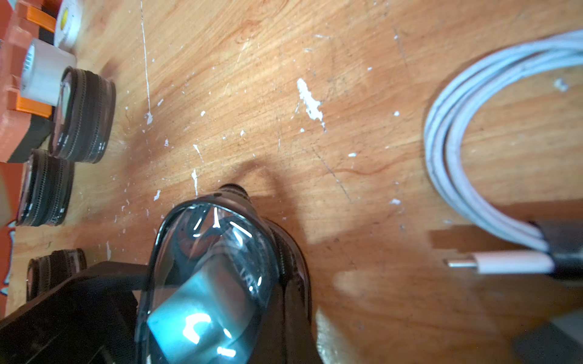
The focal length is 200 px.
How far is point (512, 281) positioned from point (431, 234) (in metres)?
0.025

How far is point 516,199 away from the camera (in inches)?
2.73

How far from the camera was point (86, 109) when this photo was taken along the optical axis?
230 millimetres

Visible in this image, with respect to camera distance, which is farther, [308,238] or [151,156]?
[151,156]

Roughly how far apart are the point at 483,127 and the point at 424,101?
2.2 centimetres

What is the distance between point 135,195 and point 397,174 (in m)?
0.229

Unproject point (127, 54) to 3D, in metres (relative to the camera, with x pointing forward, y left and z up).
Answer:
(0.249, 0.193, 0.141)

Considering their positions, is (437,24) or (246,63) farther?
(246,63)

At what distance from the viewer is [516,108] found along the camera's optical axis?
0.235 ft

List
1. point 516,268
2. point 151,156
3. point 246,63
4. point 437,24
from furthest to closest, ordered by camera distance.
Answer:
point 151,156 > point 246,63 > point 437,24 > point 516,268

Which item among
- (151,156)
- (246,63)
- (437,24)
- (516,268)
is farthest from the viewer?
(151,156)

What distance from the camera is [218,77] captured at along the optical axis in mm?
157

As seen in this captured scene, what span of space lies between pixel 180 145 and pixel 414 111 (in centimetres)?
16.8

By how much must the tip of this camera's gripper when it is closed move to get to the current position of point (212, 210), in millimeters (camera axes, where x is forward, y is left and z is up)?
(6, 37, 35)

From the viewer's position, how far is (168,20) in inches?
8.09

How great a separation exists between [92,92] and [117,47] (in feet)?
0.255

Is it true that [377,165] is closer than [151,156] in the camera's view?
Yes

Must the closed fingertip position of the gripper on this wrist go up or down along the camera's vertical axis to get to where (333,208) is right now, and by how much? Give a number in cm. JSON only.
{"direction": "up", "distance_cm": 3.7}

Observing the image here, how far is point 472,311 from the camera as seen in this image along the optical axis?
0.236 feet

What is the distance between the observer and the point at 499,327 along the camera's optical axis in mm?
68

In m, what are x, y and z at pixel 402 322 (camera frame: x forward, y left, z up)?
(0.082, -0.047, -0.055)

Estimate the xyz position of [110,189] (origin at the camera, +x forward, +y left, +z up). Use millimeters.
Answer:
(235, 201, -13)

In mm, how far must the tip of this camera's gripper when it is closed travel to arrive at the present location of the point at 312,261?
19

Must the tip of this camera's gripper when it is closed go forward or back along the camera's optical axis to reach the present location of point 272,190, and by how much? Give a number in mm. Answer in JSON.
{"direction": "forward", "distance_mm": 25}

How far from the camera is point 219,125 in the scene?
0.492 feet

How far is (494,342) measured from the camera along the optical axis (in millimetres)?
68

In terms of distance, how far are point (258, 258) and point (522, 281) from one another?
93mm
